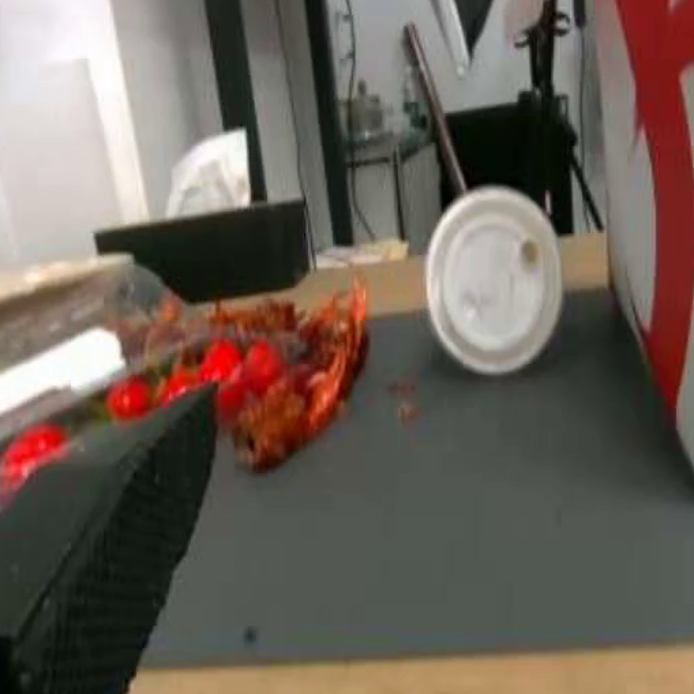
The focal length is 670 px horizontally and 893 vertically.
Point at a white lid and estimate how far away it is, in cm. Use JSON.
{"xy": [492, 261], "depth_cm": 42.0}
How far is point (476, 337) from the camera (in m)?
0.424
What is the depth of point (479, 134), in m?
2.749
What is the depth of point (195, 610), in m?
0.266
